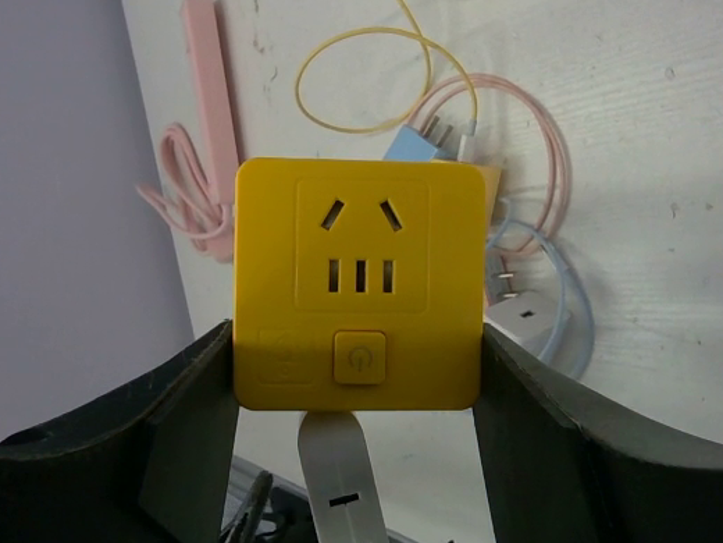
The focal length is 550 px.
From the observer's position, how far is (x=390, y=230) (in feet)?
0.42

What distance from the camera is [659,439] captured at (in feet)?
0.23

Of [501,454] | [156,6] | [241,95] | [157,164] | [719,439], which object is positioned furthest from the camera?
[157,164]

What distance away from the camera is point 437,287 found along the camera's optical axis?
12.7cm

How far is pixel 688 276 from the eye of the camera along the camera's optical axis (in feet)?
0.88

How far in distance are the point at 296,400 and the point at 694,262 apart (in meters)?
0.23

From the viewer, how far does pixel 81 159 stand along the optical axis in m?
0.72

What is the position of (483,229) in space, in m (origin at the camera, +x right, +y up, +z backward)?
(0.029, 0.010, -0.129)

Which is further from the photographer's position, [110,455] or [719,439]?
[719,439]

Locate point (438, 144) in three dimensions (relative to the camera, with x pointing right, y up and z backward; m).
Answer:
(0.051, 0.085, -0.364)

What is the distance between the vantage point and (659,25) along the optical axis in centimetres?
25.5

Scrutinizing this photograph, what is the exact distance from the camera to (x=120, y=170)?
2.451 ft

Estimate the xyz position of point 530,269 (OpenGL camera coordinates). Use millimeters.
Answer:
(104, 1, -337)

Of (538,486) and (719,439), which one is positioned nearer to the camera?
(538,486)

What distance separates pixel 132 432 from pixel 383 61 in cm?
36.2

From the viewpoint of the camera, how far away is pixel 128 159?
75.6 cm

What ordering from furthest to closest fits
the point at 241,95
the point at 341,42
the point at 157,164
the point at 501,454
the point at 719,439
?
the point at 157,164 > the point at 241,95 > the point at 341,42 > the point at 719,439 > the point at 501,454

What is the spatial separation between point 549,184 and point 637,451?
0.890 ft

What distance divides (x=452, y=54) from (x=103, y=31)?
59.6 cm

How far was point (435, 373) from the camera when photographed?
0.13 meters

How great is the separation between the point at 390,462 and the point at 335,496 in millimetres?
376

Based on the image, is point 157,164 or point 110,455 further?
point 157,164
